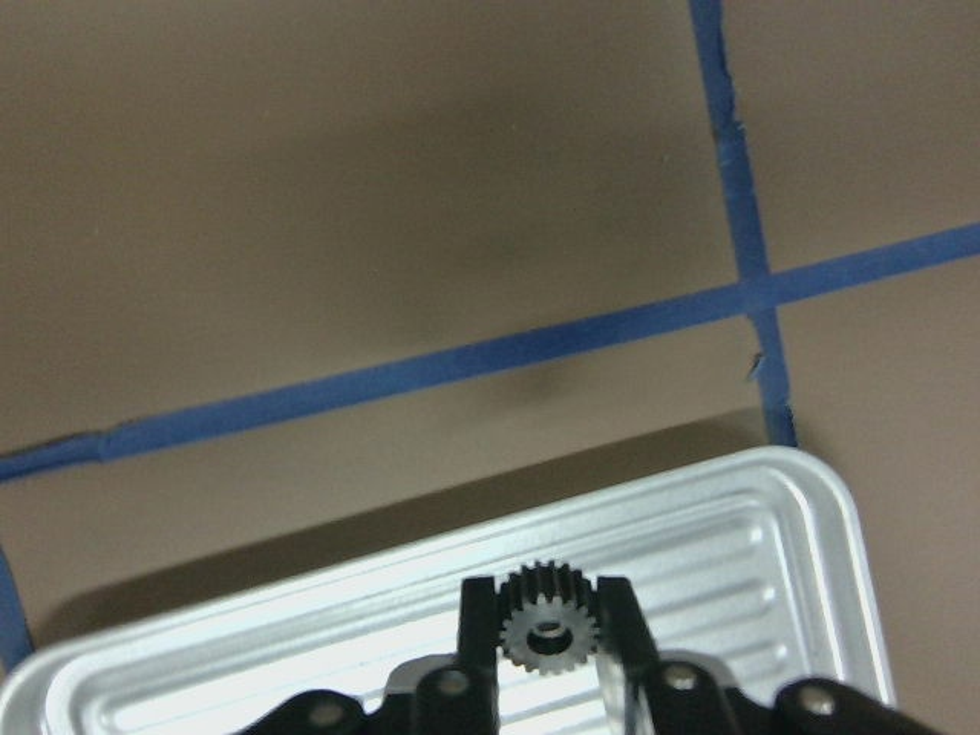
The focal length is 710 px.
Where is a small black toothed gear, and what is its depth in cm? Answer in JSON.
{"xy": [548, 631], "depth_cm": 13.8}
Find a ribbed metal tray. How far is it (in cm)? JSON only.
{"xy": [740, 550], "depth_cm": 22.4}
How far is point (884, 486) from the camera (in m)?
0.23
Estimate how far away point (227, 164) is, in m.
0.21
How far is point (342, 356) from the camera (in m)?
0.21
